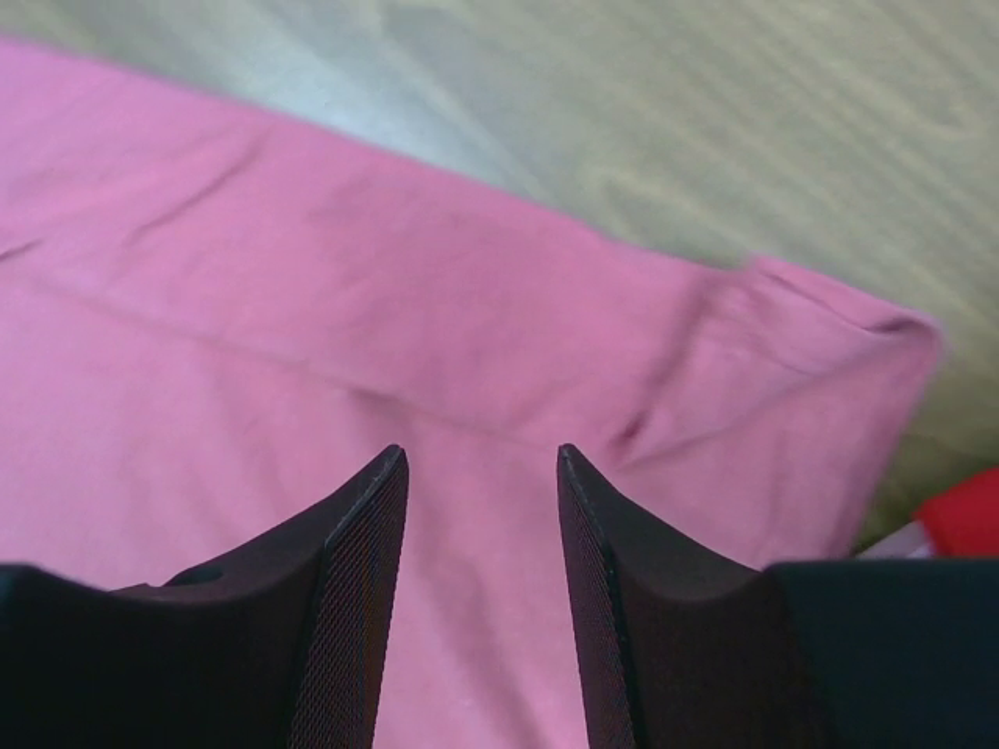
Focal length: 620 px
[request] How far does the arm still need to advance before the fingertips are even with the pink cloth at pixel (252, 297)? A rough figure will do.
[reply] I'd say 4 inches.
[request] What direction, left or right, puts the gripper in line with the pink cloth at pixel (252, 297)?
[reply] For the pink cloth at pixel (252, 297), it's left.
